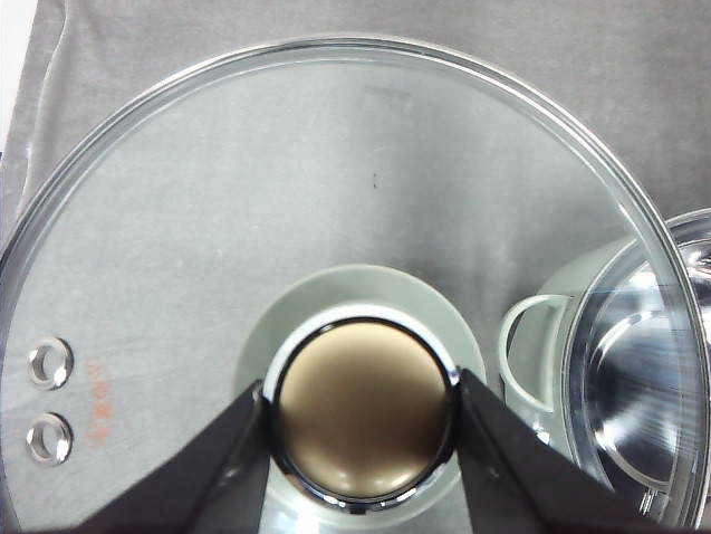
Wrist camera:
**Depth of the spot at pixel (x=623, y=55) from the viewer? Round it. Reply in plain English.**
The camera is 50 centimeters from the spot at pixel (x=623, y=55).

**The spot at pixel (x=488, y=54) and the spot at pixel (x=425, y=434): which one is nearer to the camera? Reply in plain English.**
It looks like the spot at pixel (x=425, y=434) is nearer.

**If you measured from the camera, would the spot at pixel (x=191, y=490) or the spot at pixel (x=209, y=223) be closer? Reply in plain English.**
That would be the spot at pixel (x=191, y=490).

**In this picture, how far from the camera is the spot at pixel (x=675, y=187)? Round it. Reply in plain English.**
Roughly 46 centimeters.

